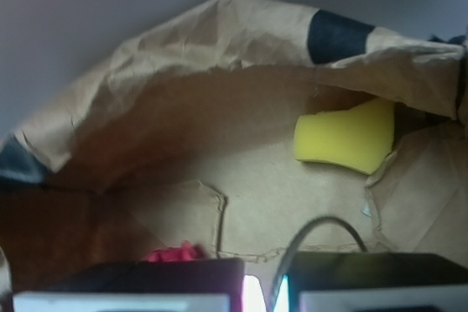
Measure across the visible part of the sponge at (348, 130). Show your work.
Actual span ≈ 5.2 cm
Edge pixels: (297, 120), (393, 140)
Span in the image = √((393 − 297)² + (140 − 120)²) = 98 px
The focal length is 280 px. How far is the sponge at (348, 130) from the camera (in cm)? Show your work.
Distance = focal length × actual span / span in the image = 280 × 5.2 / 98 = 14.9 cm
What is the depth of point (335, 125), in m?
0.15
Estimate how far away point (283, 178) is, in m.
0.18
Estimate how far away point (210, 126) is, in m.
0.18
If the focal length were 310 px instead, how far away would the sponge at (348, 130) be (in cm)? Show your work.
Distance = focal length × actual span / span in the image = 310 × 5.2 / 98 = 16.4 cm
